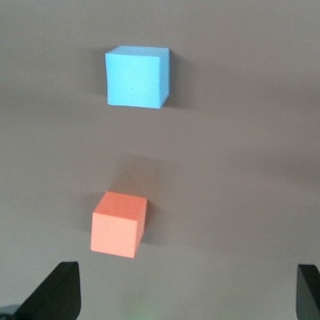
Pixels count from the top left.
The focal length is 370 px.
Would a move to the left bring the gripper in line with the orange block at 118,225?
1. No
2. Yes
2
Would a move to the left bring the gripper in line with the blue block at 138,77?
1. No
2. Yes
2
